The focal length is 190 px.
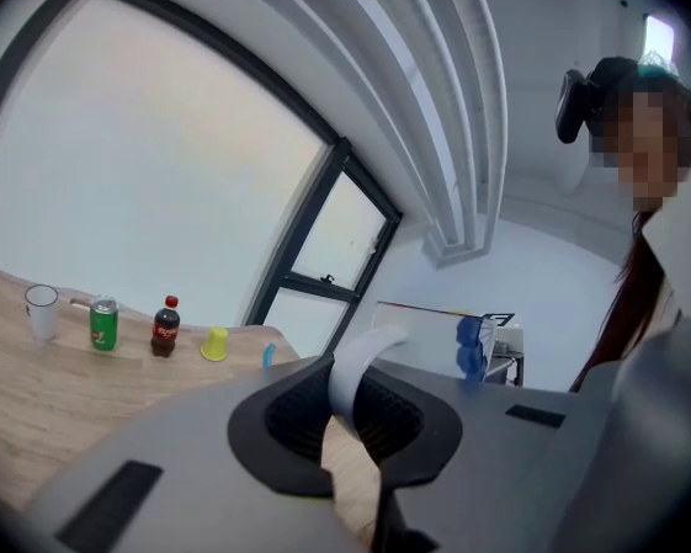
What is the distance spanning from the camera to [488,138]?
712mm

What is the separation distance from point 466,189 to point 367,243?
910mm

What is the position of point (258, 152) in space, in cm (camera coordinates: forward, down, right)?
(73.3, -59.4, -41.5)

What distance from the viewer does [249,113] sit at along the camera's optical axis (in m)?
0.619

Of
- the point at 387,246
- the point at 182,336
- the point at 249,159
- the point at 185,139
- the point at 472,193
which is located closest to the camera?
the point at 182,336

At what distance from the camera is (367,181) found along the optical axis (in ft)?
3.993

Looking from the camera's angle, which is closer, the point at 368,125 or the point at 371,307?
the point at 368,125

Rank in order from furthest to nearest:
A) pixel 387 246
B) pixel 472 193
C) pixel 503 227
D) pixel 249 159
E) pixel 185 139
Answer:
pixel 503 227
pixel 387 246
pixel 472 193
pixel 249 159
pixel 185 139

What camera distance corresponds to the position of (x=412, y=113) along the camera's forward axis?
0.794 meters

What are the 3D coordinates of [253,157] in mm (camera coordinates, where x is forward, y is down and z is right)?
(727, -564, -434)

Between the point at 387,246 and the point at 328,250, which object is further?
the point at 387,246

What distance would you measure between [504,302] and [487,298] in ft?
0.711

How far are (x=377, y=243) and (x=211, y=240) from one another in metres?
1.312

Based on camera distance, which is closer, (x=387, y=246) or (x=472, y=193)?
(x=472, y=193)

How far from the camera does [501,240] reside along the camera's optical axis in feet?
6.671

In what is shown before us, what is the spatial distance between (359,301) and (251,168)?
130.6cm

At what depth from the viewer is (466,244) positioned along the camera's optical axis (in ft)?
7.291

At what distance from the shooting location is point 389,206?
4.974 feet

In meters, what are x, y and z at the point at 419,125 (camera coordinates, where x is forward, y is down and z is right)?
(0.850, -0.860, 0.434)

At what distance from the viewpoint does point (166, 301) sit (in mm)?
318

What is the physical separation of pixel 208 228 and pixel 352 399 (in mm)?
933

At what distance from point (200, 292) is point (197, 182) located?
0.525 meters

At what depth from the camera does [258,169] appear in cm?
77.3
